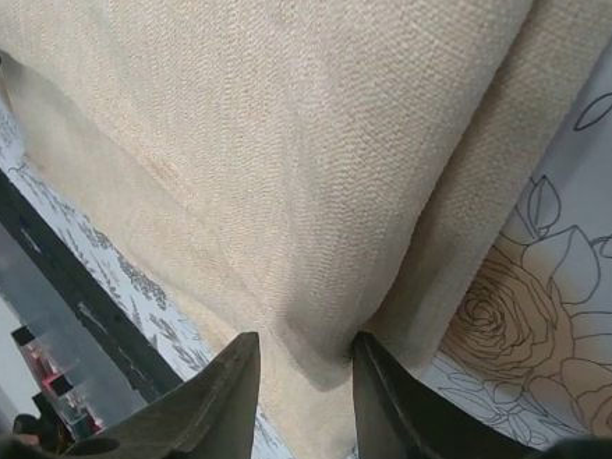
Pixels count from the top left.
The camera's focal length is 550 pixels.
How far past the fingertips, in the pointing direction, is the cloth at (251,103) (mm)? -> 43
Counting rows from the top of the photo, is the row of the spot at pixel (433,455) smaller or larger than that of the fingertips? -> larger
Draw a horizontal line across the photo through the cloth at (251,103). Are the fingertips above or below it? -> below
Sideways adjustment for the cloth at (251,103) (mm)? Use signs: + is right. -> -14
